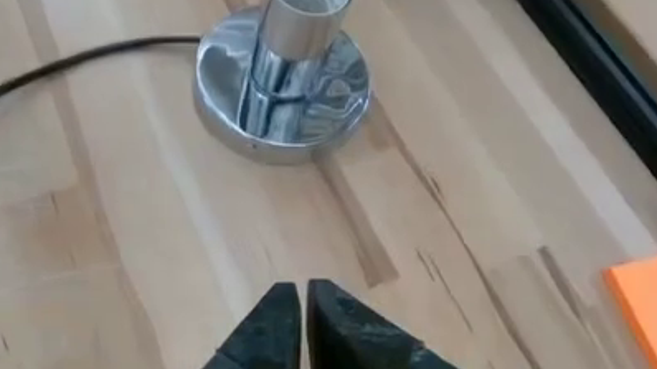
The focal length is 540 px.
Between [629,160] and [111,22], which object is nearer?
[111,22]

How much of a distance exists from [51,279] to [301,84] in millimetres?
153

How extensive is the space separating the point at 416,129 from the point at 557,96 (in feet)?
0.347

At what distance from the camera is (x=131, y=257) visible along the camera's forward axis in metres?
0.245

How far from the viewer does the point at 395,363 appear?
0.073 metres

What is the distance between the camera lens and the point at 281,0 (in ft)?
0.800

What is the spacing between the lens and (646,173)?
0.357 metres

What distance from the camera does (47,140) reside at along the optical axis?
0.857 feet

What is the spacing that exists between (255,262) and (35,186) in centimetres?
11.3

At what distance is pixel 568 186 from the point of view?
0.336 meters

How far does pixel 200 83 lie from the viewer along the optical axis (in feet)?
0.931

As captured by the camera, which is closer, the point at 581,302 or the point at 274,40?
the point at 274,40

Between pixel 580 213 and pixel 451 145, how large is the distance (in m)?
0.082

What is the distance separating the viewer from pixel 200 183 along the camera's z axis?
0.897 ft

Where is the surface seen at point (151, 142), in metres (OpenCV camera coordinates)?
(-0.093, -0.022, 0.277)

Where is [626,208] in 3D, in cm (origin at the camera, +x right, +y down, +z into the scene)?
(17.1, 1.5, 33.9)

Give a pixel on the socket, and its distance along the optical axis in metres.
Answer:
(284, 66), 0.269 metres

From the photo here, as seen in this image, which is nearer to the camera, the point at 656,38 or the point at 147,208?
the point at 147,208
